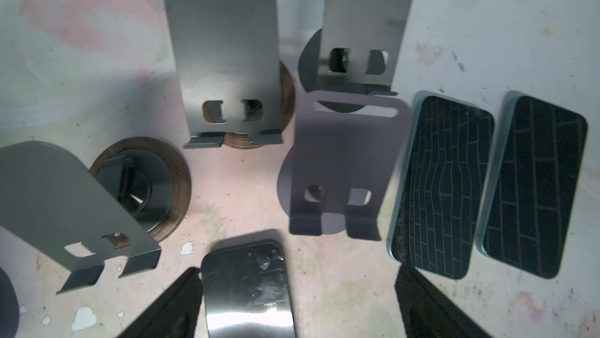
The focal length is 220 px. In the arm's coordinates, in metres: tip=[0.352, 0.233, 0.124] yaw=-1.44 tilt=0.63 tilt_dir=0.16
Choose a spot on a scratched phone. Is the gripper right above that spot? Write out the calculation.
Scratched phone: pixel (245, 282)
Spot straight below the gripper: (295, 228)
Error right in the picture ~ -0.042 m
Error up in the picture ~ -0.039 m
Picture right, in the arm's axes = (cos(yaw), sin(yaw)) = (cos(-1.44), sin(-1.44)) = (0.130, -0.991)
Picture up, in the arm's axes = (-sin(yaw), cos(yaw)) = (0.991, 0.130)
Move = error right * picture right + error up * picture up = -0.042 * (0.130, -0.991) + (-0.039) * (0.991, 0.130) = (-0.044, 0.037) m
New position = tip + move = (0.352, 0.233) + (-0.044, 0.037) = (0.308, 0.270) m
Distance to move = sqrt((-0.044)**2 + 0.037**2) = 0.057 m
Lined up (within 0.02 m)? 0.057 >= 0.02, so no
